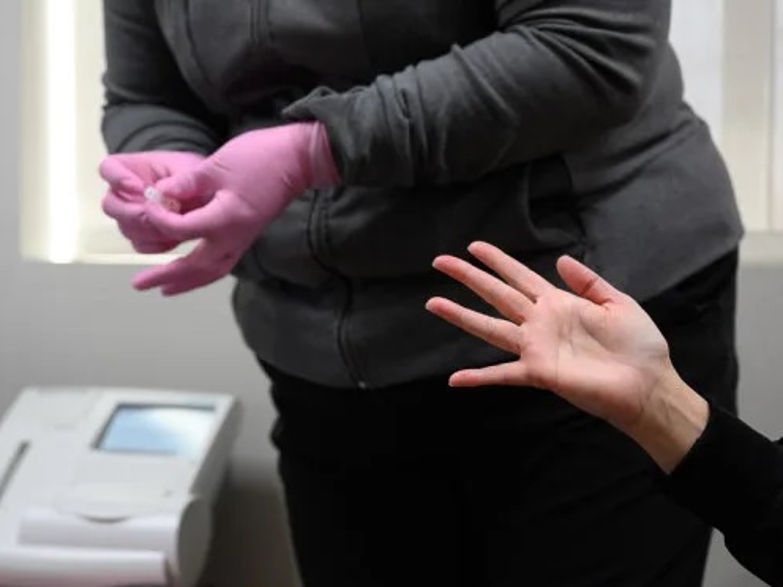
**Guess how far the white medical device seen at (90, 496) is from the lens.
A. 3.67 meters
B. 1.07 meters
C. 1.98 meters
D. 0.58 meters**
C.

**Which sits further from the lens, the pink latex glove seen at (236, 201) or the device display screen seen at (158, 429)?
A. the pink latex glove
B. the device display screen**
B.

